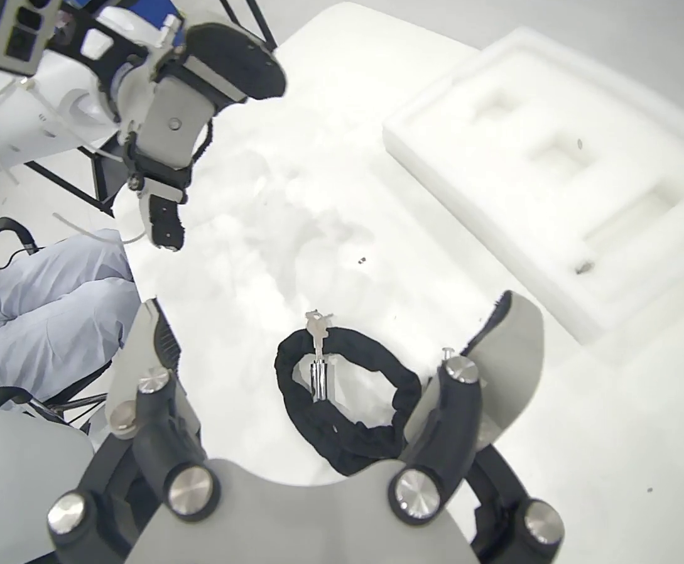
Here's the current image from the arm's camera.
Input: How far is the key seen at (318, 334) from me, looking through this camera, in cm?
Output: 32
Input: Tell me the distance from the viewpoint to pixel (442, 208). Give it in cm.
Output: 35
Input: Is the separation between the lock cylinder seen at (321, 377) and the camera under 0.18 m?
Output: no
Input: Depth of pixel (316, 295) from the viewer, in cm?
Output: 36
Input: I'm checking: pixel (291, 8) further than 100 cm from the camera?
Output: yes
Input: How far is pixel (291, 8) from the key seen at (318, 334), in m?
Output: 2.50
